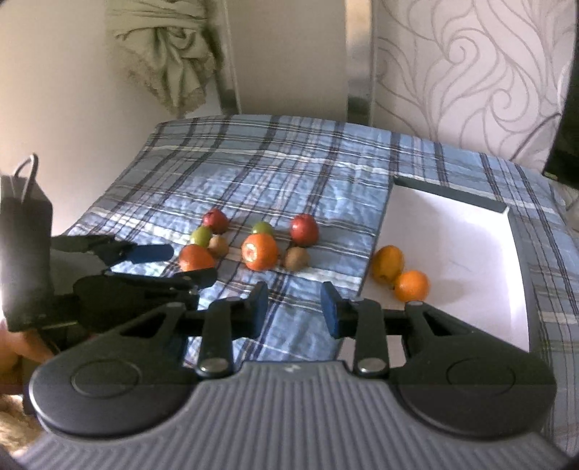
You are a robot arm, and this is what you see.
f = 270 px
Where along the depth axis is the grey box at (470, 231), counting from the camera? 28.7 cm
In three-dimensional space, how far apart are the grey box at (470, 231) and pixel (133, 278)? 36.0 cm
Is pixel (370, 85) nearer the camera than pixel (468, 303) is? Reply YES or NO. NO
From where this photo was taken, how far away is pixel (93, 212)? 38.2 cm
